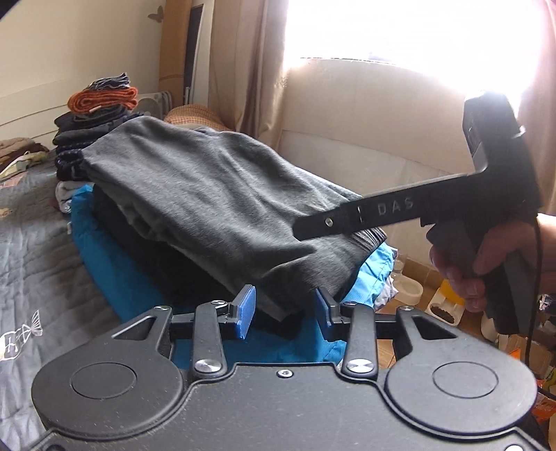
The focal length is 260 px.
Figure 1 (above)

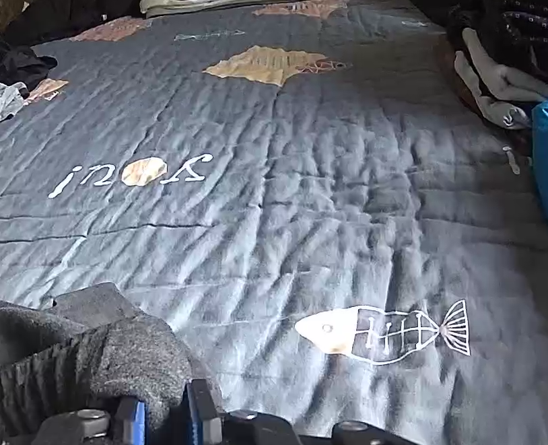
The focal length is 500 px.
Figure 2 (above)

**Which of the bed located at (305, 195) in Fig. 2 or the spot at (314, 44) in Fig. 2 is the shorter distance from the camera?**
bed located at (305, 195) in Fig. 2

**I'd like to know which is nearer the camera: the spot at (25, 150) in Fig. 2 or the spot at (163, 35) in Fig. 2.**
spot at (25, 150) in Fig. 2

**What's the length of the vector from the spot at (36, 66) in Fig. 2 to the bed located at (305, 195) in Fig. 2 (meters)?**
0.769

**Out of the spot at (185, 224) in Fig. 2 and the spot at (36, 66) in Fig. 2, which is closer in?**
spot at (185, 224) in Fig. 2

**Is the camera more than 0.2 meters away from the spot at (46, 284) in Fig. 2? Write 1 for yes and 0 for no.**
1

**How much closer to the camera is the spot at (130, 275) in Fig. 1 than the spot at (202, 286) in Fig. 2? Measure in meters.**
0.113

